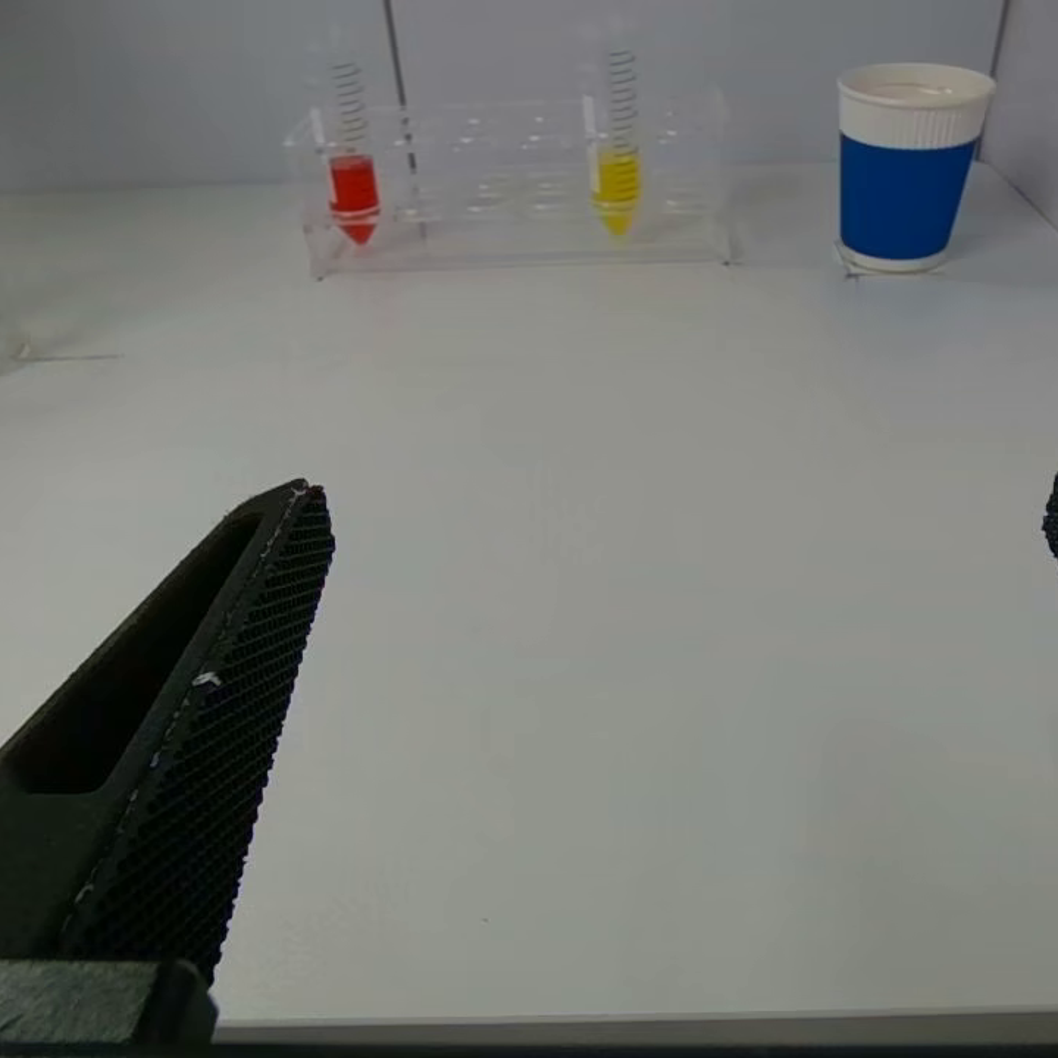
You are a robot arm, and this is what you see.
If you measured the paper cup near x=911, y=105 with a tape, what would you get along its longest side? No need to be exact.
around 11 centimetres
